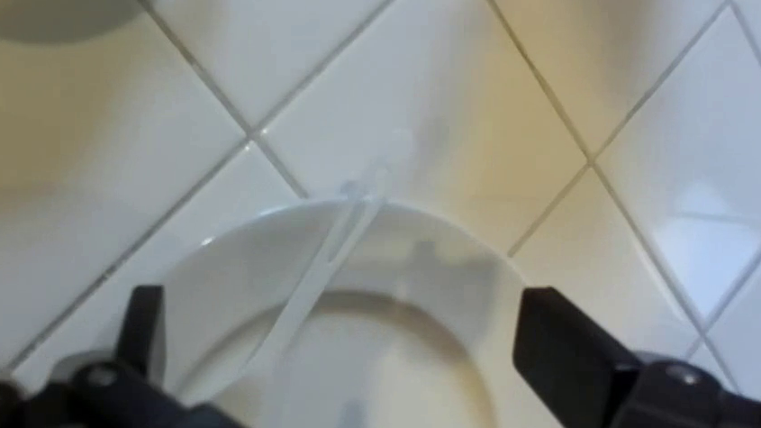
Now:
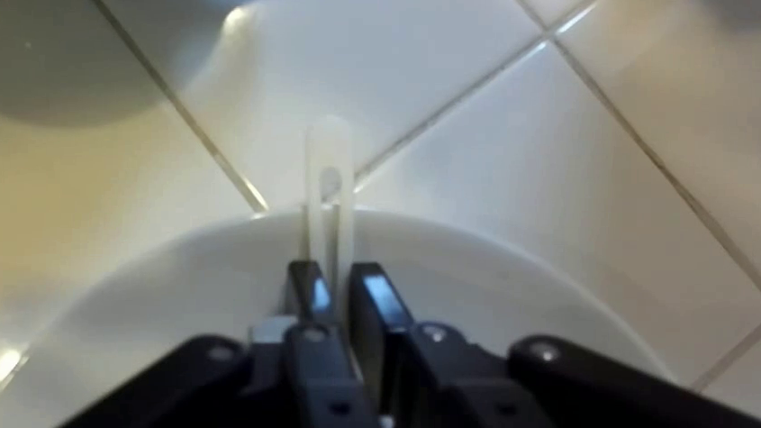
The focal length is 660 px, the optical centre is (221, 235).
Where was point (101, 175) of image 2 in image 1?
[91, 90]
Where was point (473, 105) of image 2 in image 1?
[396, 9]
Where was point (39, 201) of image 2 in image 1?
[35, 120]
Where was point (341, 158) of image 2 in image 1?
[300, 63]
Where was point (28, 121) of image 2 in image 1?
[11, 38]
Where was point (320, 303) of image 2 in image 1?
moved
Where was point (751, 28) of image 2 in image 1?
out of view
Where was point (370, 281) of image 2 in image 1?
moved
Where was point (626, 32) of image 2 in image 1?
out of view
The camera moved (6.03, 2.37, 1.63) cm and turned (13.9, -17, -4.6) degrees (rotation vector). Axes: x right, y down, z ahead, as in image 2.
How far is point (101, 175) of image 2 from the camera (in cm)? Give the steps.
Same point in image 1: (91, 90)
Lens distortion: small
Corrected for the turn = (91, 90) rotated by (-13.9, 17, 4.6) degrees = (295, 252)
Disparity in x = 295 - 101 = 194 px
Pixels from centre = 295 - 221 = 74 px
Depth = (focal length × move right - pixels from centre × move ahead) / disparity = (660 × 6.03 - 74 × 1.63) / 194 = (3979.8 - 120.62) / 194 = 3859.18 / 194 = 19.9 cm
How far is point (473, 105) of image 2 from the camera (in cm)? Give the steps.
Same point in image 1: (396, 9)
Lens distortion: small
Corrected for the turn = (396, 9) rotated by (-13.9, 17, 4.6) degrees = (629, 184)
Disparity in x = 629 - 473 = 156 px
Pixels from centre = 629 - 221 = 408 px
Depth = (focal length × move right - pixels from centre × move ahead) / disparity = (660 × 6.03 - 408 × 1.63) / 156 = (3979.8 - 665.04) / 156 = 3314.76 / 156 = 21.2 cm
